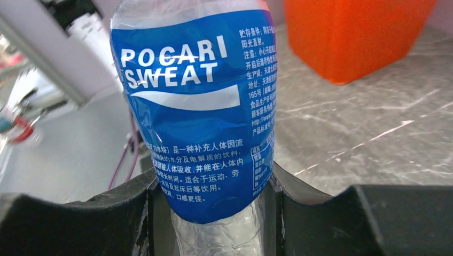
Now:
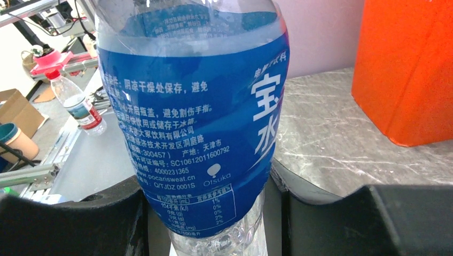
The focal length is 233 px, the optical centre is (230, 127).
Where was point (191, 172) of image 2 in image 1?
moved
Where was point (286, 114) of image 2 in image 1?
hidden
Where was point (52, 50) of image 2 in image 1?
out of view
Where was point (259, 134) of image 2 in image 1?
moved
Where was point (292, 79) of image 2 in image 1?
hidden
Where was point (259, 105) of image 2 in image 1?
moved
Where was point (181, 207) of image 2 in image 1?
moved
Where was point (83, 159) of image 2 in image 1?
[23, 175]
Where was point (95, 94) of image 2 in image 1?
[21, 103]
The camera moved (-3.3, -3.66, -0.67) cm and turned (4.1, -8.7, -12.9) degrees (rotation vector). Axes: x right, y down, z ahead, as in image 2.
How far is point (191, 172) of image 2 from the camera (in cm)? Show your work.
Same point in image 1: it moved, so can't triangulate
Estimated depth ~ 6.2 cm
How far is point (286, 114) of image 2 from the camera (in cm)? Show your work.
Same point in image 1: hidden, so can't triangulate
Estimated depth ~ 66.3 cm
